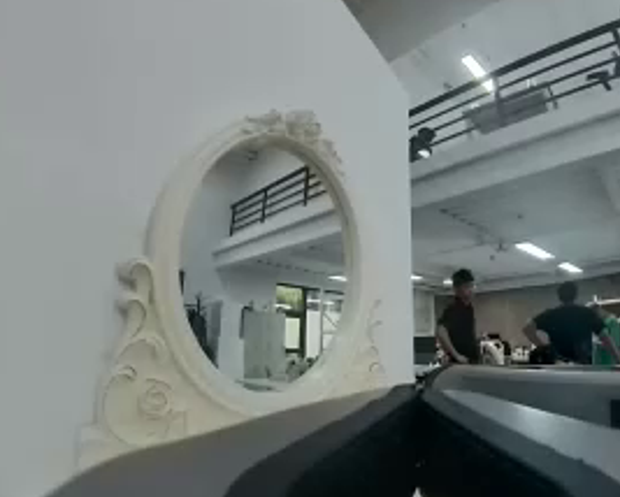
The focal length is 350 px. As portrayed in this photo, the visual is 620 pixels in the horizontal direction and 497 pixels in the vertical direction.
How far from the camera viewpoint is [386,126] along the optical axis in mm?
1224

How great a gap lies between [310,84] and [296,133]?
250 millimetres

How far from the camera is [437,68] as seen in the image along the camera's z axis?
16.701 ft

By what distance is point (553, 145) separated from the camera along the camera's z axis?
253.6 centimetres

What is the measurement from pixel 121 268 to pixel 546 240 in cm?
545.2

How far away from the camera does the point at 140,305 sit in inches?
24.45

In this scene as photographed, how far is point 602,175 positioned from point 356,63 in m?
3.06

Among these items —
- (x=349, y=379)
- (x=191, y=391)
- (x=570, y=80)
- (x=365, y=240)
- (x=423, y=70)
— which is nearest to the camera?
(x=191, y=391)

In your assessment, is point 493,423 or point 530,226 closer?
point 493,423

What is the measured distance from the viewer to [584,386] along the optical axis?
82 mm

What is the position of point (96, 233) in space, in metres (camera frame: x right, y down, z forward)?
(-0.391, -0.023, 0.632)

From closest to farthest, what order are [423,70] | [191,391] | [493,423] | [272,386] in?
[493,423] → [191,391] → [272,386] → [423,70]

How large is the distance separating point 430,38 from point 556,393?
6288mm

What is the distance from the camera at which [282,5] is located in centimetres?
98.7

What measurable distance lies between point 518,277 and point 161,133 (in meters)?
6.01

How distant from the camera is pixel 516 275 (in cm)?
529.2

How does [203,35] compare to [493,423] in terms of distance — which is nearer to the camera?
[493,423]

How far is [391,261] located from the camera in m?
1.07

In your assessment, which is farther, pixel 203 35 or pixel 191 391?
pixel 203 35

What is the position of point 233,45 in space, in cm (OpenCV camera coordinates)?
(-22.3, -52.2, 86.0)

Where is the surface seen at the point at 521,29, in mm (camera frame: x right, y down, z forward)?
(3051, -3425, 4090)

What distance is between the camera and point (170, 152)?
2.412ft

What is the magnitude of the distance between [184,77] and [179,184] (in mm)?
276
